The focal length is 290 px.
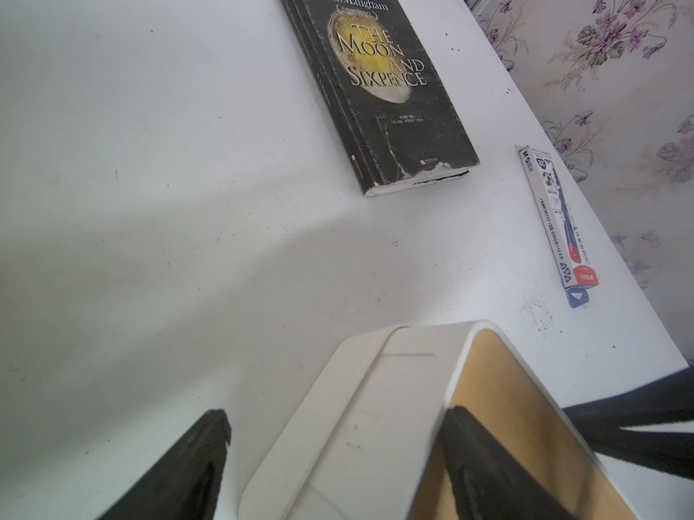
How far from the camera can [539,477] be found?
11.6cm

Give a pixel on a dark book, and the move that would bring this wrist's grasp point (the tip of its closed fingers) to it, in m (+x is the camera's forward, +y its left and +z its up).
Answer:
(394, 91), offset (0.194, -0.050, 0.207)

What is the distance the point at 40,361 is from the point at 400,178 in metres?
0.248

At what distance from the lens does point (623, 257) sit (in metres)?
0.544

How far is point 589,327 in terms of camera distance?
35.9 centimetres

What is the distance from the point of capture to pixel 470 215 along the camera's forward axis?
0.317 metres

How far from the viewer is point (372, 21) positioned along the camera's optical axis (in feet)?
1.015

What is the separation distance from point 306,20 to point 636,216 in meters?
0.599

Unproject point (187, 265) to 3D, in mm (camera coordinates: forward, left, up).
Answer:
(172, 96, -3)

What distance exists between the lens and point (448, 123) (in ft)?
1.022

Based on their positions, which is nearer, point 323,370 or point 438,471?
point 438,471

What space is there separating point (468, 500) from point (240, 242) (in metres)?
0.168

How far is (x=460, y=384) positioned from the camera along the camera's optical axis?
0.342 ft

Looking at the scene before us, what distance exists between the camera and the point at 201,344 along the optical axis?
0.164 m

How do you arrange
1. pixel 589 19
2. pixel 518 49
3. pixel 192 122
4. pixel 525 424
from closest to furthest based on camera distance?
1. pixel 525 424
2. pixel 192 122
3. pixel 589 19
4. pixel 518 49

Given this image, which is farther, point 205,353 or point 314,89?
point 314,89

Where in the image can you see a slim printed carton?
(561,217)

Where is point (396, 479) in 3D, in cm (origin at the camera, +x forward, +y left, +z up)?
(8.9, -1.5, -6.2)

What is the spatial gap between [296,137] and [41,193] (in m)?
0.163
